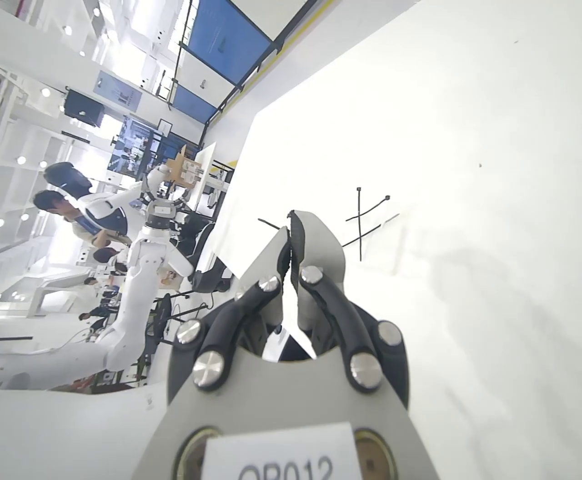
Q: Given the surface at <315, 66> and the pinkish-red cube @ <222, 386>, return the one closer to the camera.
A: not in frame
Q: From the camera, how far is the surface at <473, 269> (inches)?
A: about 7.4 inches
